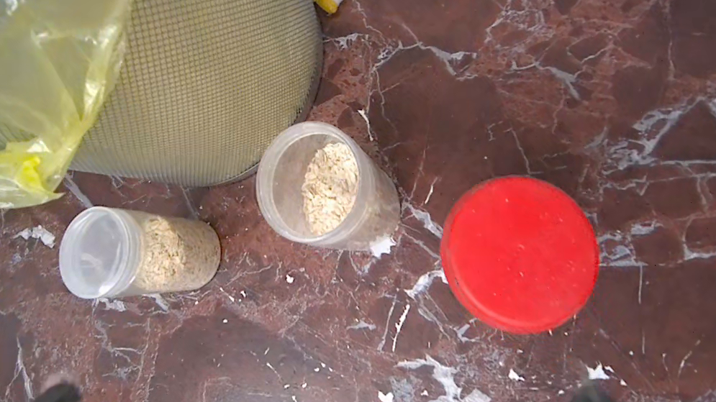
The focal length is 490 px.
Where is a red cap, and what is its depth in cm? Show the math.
Location: (518, 244)
Edges: (458, 299), (580, 210)
Size in pixels = √((580 - 458)² + (299 - 210)²) = 151 px
Real size ≈ 6.6 cm
Distance from the camera = focal length × real size / size in pixels = 490 × 6.6 / 151 = 21.4 cm
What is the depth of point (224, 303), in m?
0.405
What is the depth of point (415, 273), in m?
0.360
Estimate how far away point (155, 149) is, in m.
0.301
